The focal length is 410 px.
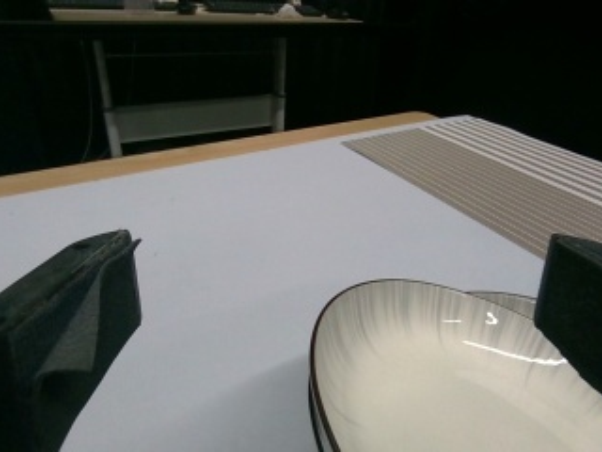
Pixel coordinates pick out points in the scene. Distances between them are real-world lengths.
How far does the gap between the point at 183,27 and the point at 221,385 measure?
1264mm

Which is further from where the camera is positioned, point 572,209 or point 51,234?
point 572,209

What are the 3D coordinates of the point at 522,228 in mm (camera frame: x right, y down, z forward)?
(211, 3, 391)

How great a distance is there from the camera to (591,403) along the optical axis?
217 mm

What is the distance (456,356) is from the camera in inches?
9.32

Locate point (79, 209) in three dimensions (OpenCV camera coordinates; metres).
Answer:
(-0.204, -0.015, 0.372)

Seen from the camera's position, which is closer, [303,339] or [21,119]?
[303,339]

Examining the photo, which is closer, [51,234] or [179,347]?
[179,347]

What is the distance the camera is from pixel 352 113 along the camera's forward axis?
166.5 cm

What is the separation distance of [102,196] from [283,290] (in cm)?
21.9

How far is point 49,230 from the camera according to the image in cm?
34.2

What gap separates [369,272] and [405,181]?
0.179 m

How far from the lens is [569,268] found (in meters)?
0.084

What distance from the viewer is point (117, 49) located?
4.862 ft

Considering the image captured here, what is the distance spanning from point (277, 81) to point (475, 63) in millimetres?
973

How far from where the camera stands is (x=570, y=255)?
0.084m

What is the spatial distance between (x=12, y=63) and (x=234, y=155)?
1271 millimetres

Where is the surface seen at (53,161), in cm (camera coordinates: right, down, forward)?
(-94.4, -24.7, 153.9)

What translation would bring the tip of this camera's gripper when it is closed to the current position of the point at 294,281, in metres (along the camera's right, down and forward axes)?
(-0.014, 0.034, 0.192)

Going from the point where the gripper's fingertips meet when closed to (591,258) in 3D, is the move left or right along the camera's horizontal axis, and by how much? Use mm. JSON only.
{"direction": "right", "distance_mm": 48}

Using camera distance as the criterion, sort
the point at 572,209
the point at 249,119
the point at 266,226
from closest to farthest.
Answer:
1. the point at 266,226
2. the point at 572,209
3. the point at 249,119

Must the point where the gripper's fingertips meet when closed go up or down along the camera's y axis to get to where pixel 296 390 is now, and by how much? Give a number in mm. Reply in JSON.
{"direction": "down", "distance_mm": 84}

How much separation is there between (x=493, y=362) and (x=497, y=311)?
31mm

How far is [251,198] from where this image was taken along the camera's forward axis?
1.347 ft

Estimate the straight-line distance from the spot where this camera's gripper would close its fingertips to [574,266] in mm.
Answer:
56

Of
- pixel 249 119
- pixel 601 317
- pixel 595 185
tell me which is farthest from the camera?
pixel 249 119

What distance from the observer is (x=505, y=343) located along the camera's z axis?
0.246 metres
